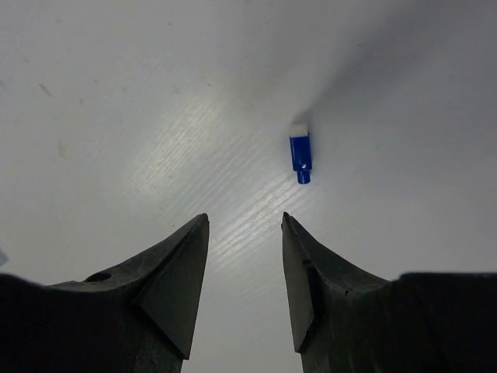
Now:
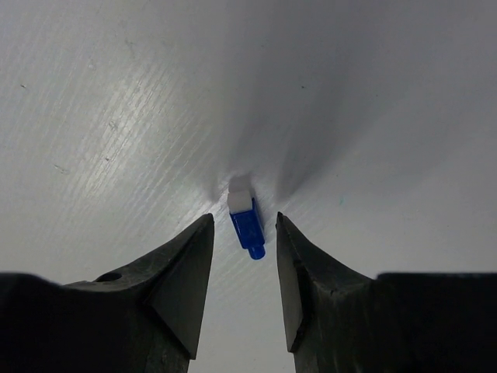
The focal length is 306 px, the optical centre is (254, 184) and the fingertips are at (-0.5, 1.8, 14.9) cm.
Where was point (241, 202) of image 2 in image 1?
[298, 130]
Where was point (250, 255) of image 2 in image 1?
[297, 179]
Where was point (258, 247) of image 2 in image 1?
[305, 171]
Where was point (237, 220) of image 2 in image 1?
[293, 143]
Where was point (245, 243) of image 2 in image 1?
[296, 166]
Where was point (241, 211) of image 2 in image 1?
[298, 136]
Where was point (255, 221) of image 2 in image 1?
[308, 148]
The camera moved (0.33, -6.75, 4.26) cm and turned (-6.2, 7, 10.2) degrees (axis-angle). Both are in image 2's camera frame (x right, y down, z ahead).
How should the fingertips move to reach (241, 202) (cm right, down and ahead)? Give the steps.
Same point in image 1: (298, 130)
Lens distortion: small
With the camera's turn undone = (298, 130) rotated by (6.2, -7, -10.2) degrees = (248, 92)
Shift in y = 92 - 202 = -110 px
Pixels from centre = 92 - 184 = -92 px
Depth = (focal length * move down - pixels from centre * move ahead) / shift = (306 * (-6.75) - (-92) * 4.26) / (-110) = (-2065.5 - (-391.92)) / (-110) = -1673.58 / (-110) = 15.2 cm
Right of the camera = (x - centre x) * depth / focal length = (241 - 254) * 15.2 / 306 = -0.6 cm
Down from the camera = (y - centre y) * depth / focal length = (202 - 184) * 15.2 / 306 = 0.9 cm
Offset = (right, down, depth) - fingertips = (-0.6, 0.9, 15.2) - (-0.5, 1.8, 14.9) = (-0.1, -0.9, 0.3) cm
Between the fingers? maybe
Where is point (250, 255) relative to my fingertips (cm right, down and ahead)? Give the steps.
Same point in image 1: (297, 179)
Lens distortion: small
With the camera's turn undone = (297, 179) rotated by (6.2, -7, -10.2) degrees = (255, 142)
Shift in y = 142 - 255 = -113 px
Pixels from centre = 142 - 184 = -42 px
Depth = (focal length * move down - pixels from centre * move ahead) / shift = (306 * (-6.75) - (-42) * 4.26) / (-113) = (-2065.5 - (-178.92)) / (-113) = -1886.58 / (-113) = 16.7 cm
Right of the camera = (x - centre x) * depth / focal length = (250 - 254) * 16.7 / 306 = -0.2 cm
Down from the camera = (y - centre y) * depth / focal length = (255 - 184) * 16.7 / 306 = 3.9 cm
Offset = (right, down, depth) - fingertips = (-0.2, 3.9, 16.7) - (-0.5, 1.8, 14.9) = (0.3, 2.1, 1.8) cm
Between the fingers? no
